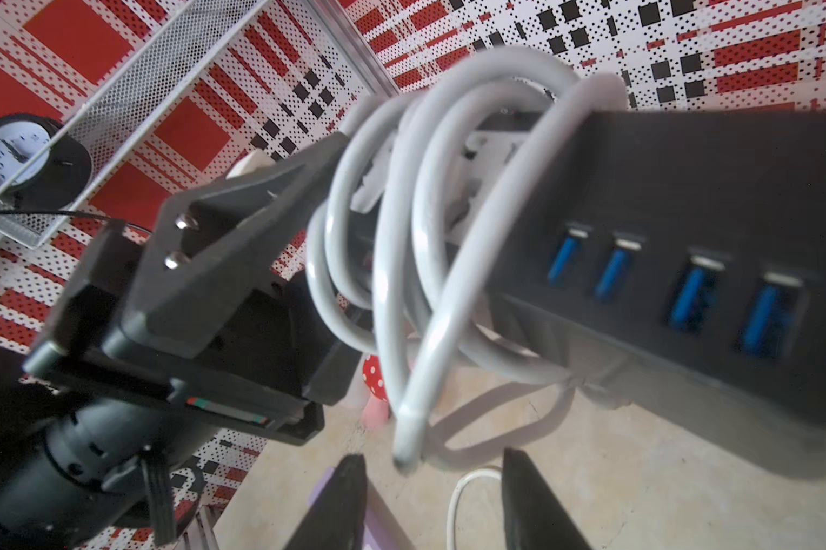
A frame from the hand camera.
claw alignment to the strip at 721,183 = 1.8 inches to the right and 2.9 inches up
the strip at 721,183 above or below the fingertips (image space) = above
